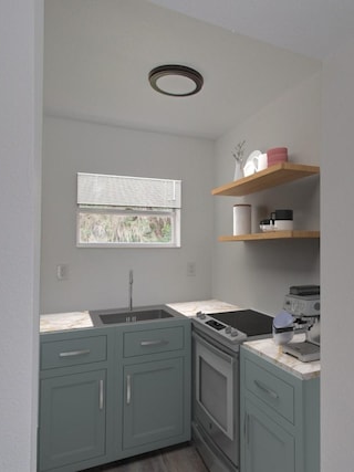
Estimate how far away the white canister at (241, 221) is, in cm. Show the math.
Opposite edges: (242, 203), (242, 235)
Real size ≈ 23.6 cm
Apparent size = 235 - 203 = 32 px
Focal length ≈ 330 px
Depth = focal length * real size / apparent size = 330 * 23.6 / 32 = 243.4 cm
